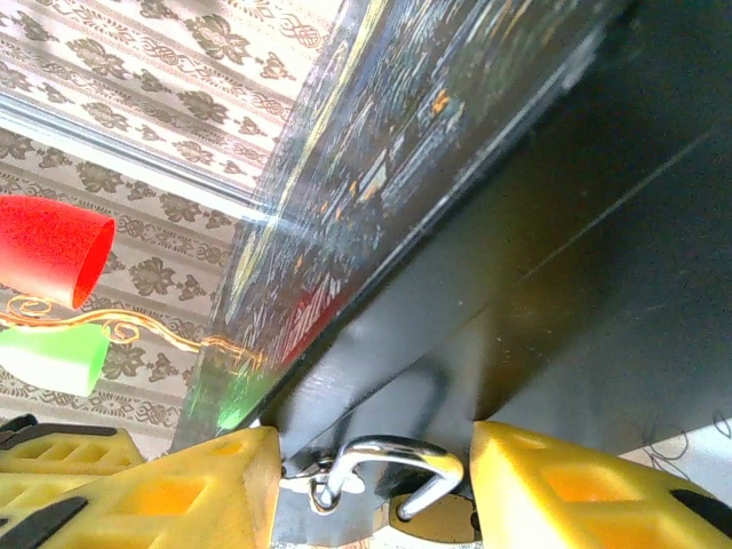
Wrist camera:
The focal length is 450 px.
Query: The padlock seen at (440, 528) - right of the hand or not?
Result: yes
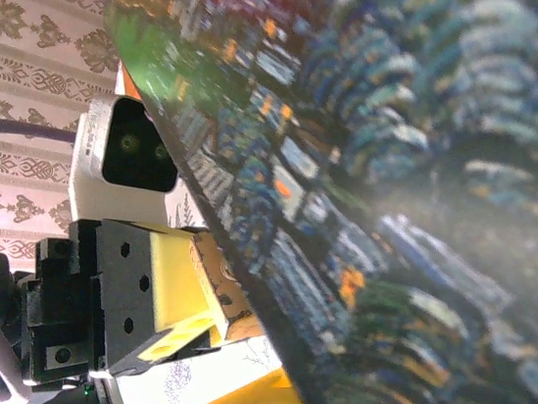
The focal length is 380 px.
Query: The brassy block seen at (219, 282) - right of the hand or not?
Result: no
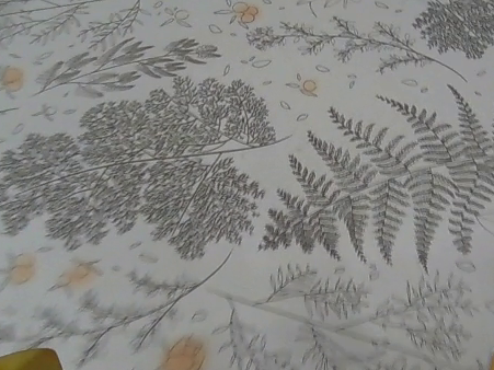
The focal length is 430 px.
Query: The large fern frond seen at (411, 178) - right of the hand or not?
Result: yes
